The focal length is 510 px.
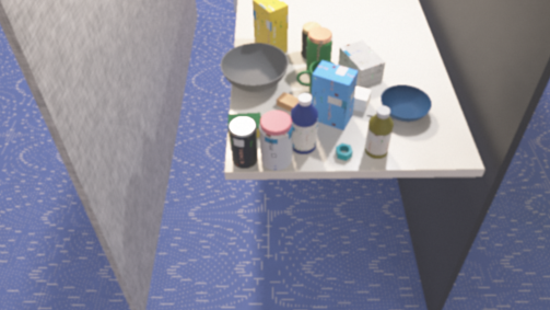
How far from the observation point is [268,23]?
146.2 centimetres

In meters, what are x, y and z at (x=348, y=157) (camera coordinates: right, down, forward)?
(0.181, 0.004, 1.278)

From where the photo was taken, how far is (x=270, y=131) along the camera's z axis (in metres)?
1.165

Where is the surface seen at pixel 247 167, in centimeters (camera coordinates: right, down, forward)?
(-6.8, 2.8, 126.1)

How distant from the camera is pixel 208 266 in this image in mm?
2028

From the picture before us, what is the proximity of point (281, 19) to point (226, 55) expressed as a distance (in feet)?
0.628

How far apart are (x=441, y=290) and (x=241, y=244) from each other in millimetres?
772

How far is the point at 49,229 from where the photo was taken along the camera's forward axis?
7.045ft

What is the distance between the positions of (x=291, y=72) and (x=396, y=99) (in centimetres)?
31.5

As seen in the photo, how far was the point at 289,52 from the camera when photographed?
158.1 cm

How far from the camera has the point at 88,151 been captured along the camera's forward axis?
131.9 cm

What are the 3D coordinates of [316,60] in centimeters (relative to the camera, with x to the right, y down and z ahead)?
(11.8, -26.8, 144.2)

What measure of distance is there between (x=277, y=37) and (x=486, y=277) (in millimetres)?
1222

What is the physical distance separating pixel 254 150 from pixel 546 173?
1.654 metres

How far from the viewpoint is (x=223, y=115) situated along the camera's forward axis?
8.480 ft

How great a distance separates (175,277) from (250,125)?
101.7 cm

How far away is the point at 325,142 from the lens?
132.5 centimetres

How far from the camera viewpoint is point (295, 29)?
5.455 feet
